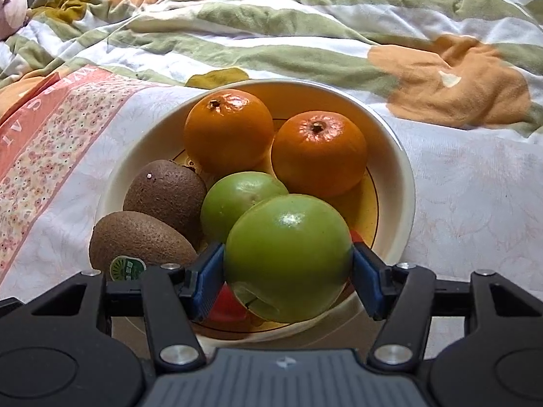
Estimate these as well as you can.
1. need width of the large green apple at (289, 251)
0.045 metres.
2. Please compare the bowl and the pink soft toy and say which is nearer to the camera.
The bowl.
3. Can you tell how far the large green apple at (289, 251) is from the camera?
0.116 metres.
